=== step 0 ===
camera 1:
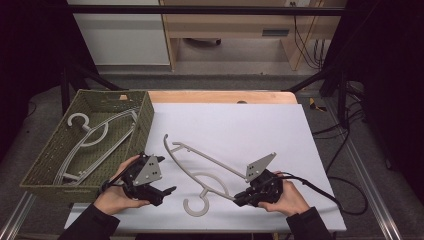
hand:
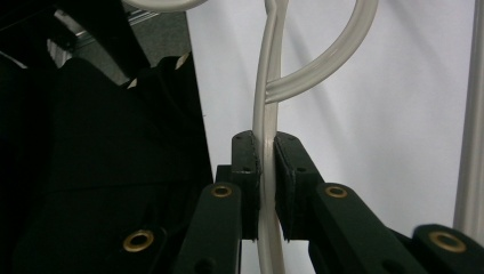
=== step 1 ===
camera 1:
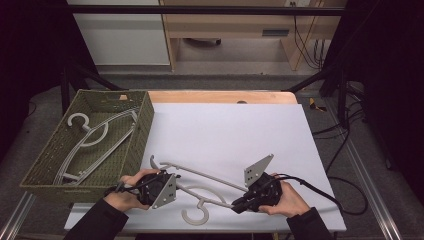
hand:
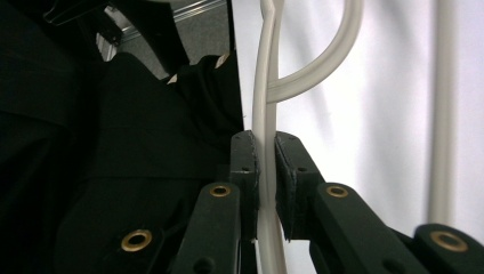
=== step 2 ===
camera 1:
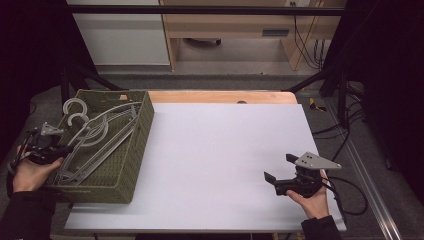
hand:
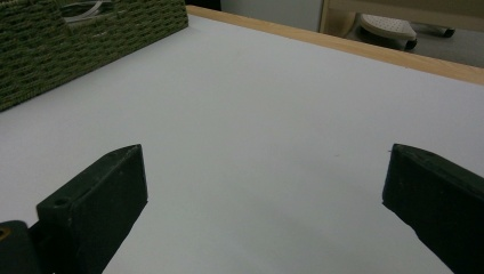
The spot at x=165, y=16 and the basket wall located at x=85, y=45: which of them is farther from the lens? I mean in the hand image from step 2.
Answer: the spot at x=165, y=16
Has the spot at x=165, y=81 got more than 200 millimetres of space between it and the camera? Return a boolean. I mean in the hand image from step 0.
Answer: true
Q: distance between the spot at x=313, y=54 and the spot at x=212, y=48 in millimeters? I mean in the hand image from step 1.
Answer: 1095 millimetres
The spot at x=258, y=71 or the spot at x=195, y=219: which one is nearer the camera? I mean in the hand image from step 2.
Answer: the spot at x=195, y=219
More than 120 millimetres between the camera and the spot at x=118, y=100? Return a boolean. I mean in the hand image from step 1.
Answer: true
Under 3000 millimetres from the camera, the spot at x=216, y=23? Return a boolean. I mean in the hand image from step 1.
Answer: true
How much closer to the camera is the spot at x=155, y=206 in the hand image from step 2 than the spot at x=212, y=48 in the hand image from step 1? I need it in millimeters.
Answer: 1008 millimetres
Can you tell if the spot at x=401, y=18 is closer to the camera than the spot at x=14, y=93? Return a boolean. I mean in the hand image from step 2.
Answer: false
